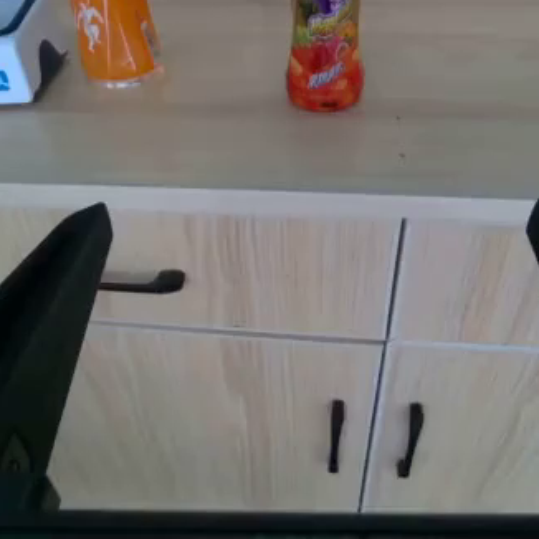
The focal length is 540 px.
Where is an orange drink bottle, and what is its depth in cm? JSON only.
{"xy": [118, 43], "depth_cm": 44.1}
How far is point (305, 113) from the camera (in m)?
0.445
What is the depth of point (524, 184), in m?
0.364
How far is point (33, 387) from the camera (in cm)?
8.2
